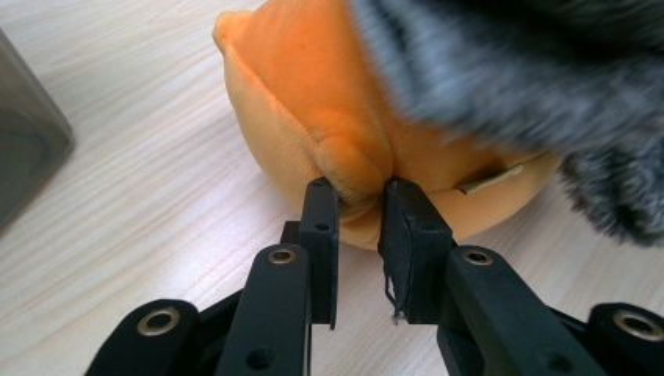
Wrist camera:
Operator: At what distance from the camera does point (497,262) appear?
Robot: roughly 0.070 m
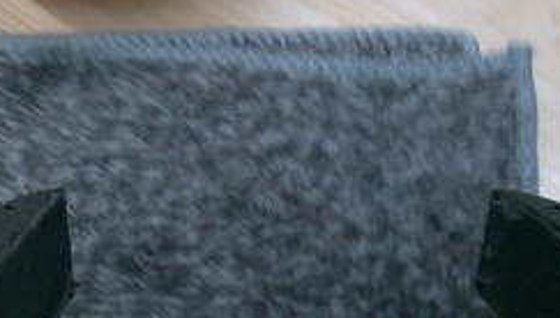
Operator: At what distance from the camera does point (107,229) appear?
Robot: roughly 0.119 m
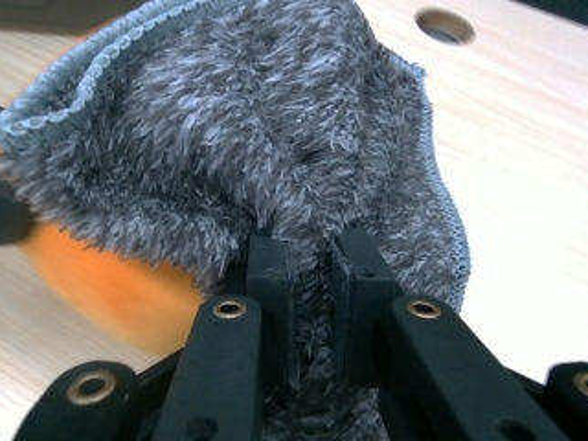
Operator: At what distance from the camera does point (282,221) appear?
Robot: roughly 0.092 m
